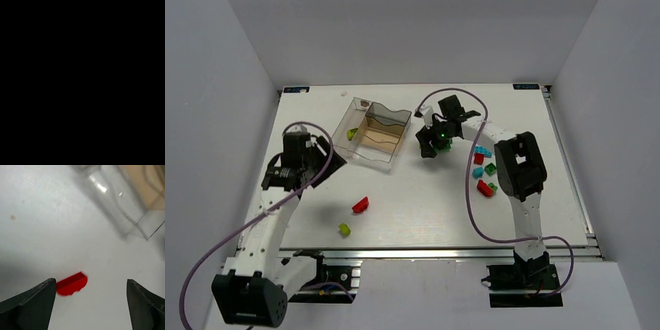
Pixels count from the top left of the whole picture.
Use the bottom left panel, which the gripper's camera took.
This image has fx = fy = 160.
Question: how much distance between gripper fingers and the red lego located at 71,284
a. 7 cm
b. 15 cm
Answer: b.

